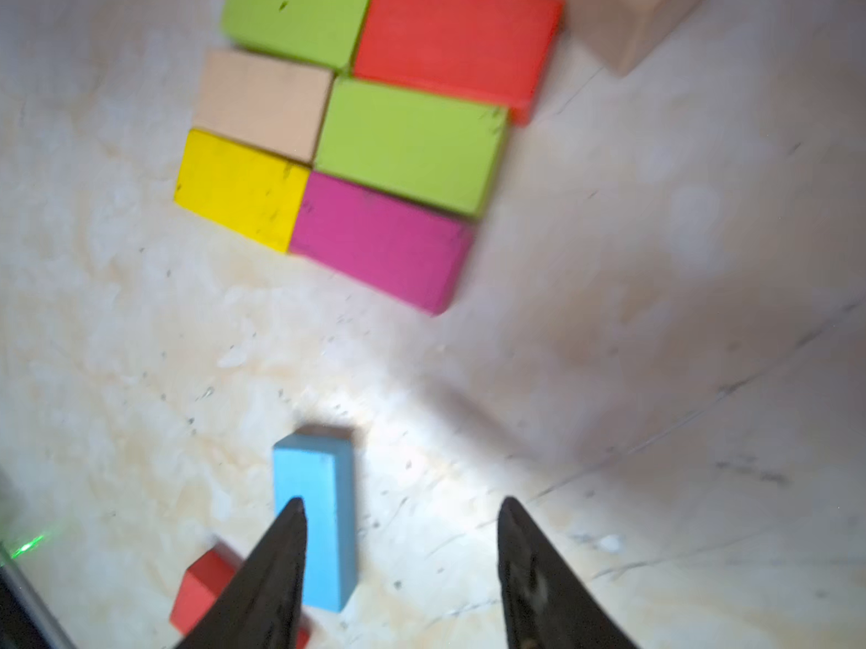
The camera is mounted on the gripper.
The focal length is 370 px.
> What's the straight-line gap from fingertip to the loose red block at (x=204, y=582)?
Distance is 121 mm.
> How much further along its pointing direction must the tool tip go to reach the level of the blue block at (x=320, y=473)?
About 35 mm, forward only.
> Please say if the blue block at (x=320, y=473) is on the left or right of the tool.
That's left.
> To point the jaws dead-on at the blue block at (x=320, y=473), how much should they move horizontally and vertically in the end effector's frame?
Move the gripper 26 mm left and 22 mm down.
